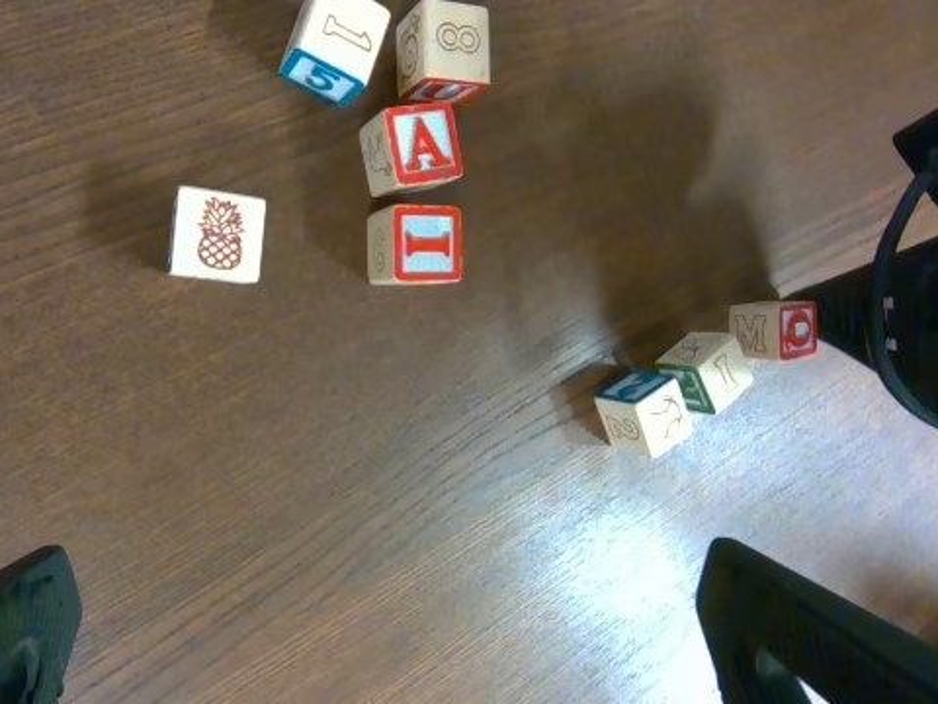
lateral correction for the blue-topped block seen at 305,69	left by 3.3 cm
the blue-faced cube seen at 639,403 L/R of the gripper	right
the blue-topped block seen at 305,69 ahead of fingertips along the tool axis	20.0 cm
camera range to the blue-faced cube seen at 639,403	29.8 cm
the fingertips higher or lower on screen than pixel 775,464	lower
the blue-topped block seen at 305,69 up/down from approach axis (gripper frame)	up by 6.3 cm
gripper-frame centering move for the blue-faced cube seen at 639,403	right by 11.7 cm, then down by 8.0 cm
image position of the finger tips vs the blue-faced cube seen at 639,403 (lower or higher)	lower
